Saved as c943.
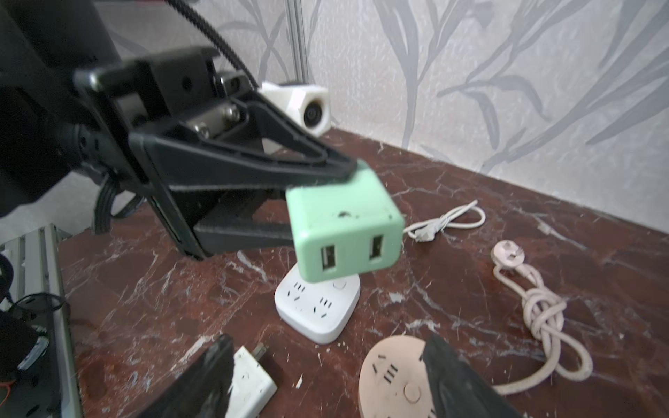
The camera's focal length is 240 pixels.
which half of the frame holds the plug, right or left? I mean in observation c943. Right
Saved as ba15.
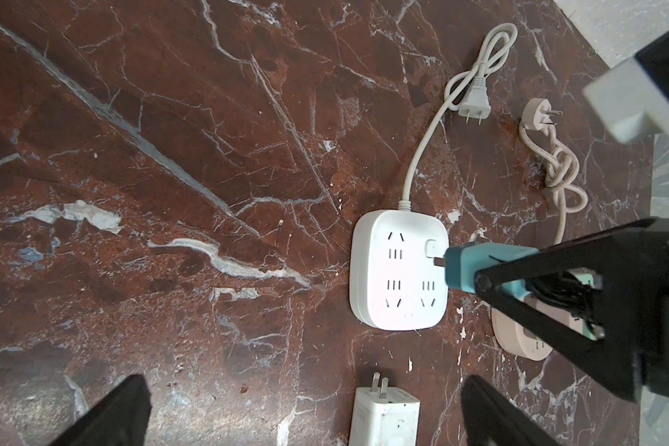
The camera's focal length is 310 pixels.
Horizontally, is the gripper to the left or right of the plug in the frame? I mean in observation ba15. Left
